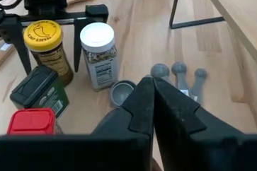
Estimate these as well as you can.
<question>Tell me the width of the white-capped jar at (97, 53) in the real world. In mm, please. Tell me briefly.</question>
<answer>Just about 45 mm.</answer>
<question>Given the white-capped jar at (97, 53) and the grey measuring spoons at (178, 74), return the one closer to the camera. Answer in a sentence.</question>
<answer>The white-capped jar is closest.</answer>
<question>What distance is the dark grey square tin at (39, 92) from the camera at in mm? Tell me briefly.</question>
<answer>Somewhere near 277 mm.</answer>
